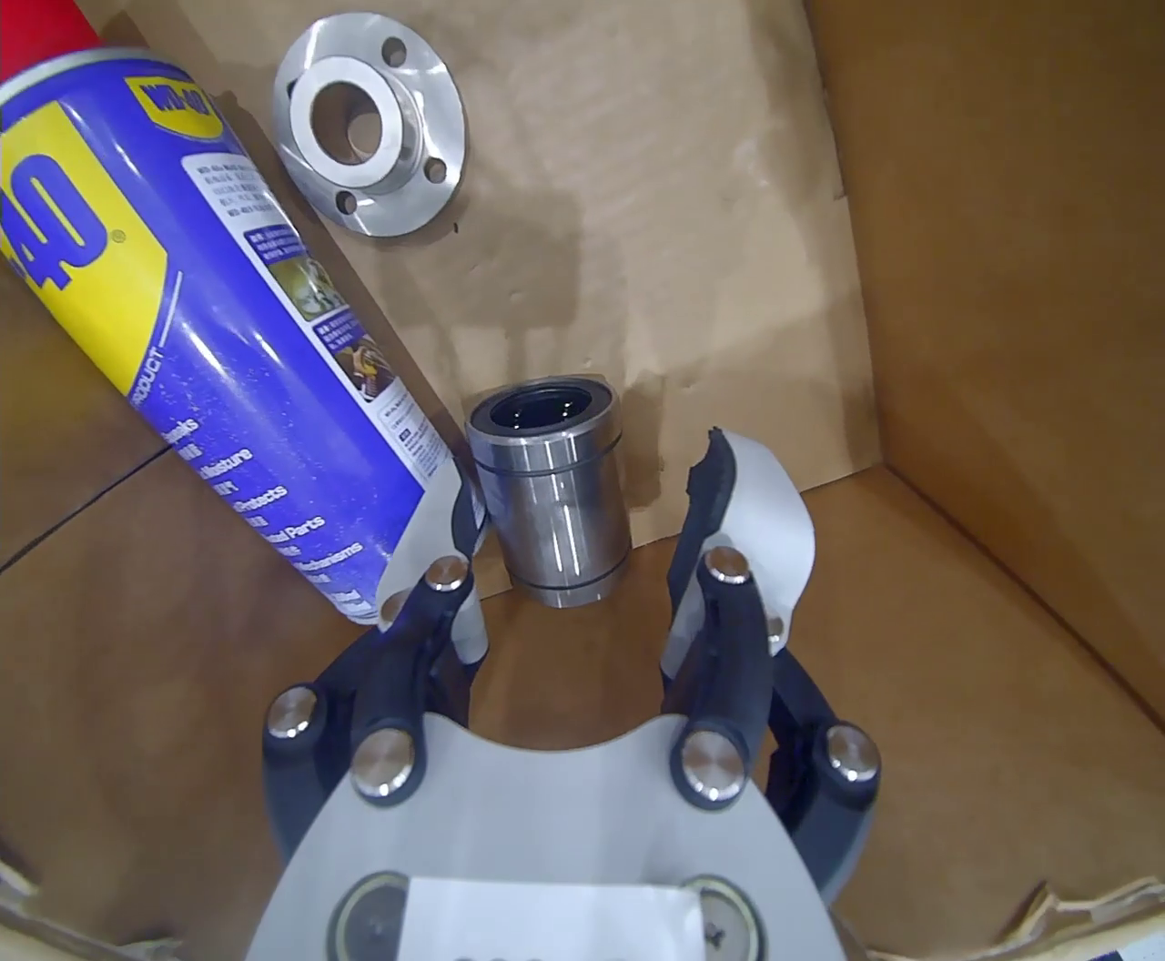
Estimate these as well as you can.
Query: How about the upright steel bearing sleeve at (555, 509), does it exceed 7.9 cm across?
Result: No.
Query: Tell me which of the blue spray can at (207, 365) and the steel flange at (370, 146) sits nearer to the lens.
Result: Should be the blue spray can.
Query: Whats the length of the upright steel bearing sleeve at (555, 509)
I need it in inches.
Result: Looks like 3.3 in.
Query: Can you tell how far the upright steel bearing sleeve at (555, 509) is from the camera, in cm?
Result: Roughly 14.0 cm.
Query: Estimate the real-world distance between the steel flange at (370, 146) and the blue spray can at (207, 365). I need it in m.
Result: Close to 0.083 m.
